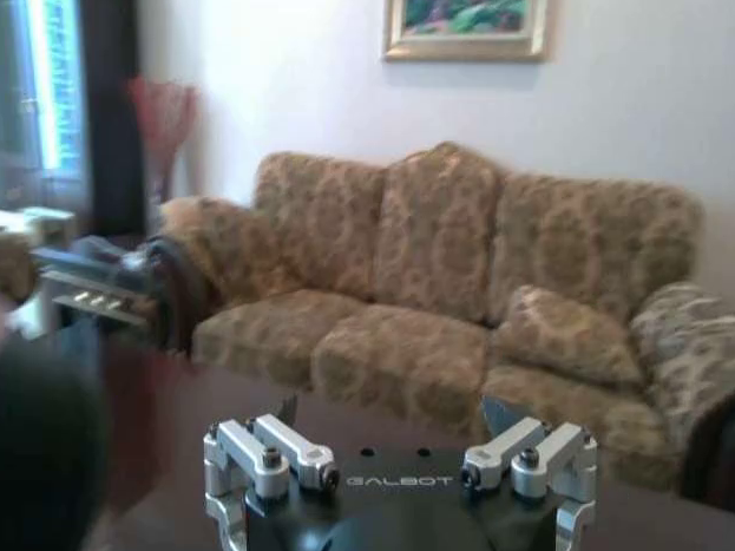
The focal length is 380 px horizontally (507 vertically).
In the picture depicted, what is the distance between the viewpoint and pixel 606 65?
1.772 meters

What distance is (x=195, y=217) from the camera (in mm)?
2011

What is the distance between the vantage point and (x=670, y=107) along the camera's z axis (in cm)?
170.3

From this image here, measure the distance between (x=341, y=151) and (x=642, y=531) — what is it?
1944mm

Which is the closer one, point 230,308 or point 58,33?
point 230,308

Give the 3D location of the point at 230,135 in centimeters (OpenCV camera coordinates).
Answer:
(-90.2, -69.4, 252.2)

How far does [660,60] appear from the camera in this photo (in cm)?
170.1

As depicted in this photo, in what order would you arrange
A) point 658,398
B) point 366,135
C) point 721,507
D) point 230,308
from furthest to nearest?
point 366,135 > point 230,308 > point 658,398 > point 721,507

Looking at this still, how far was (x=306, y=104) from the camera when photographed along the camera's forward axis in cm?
231.7

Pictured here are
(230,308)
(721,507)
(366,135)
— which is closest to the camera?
(721,507)

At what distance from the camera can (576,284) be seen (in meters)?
1.576

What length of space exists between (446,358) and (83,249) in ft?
6.581

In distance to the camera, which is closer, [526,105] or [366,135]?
[526,105]

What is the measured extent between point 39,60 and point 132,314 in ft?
5.495

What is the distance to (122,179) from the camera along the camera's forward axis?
2.650 m

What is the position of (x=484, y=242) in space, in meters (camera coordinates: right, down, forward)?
(0.531, -0.113, 1.741)

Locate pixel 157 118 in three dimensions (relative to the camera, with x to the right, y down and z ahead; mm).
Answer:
(-1370, -767, 2487)

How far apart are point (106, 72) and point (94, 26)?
0.201 m

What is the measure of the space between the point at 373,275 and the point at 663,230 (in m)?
1.212

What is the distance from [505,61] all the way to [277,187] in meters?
1.273

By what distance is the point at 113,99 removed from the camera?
2.541 m

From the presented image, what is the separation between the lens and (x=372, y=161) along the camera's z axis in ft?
7.231

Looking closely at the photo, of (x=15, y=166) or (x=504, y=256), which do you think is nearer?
(x=504, y=256)
